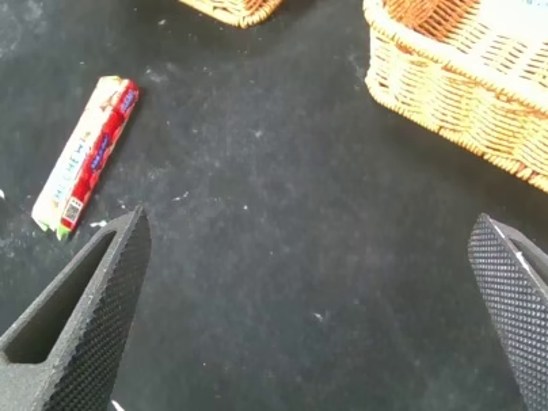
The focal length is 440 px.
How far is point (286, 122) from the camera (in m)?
0.318
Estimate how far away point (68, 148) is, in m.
0.330
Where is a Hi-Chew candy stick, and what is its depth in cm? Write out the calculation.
Location: (64, 197)
Edges: (48, 229), (121, 79)
Size in the image = √((121 - 48)² + (229 - 79)²) = 167 px
Physical size ≈ 13.0 cm
Distance = focal length · physical size / size in the image = 440 · 13.0 / 167 = 34.3 cm
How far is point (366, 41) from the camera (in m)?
0.329
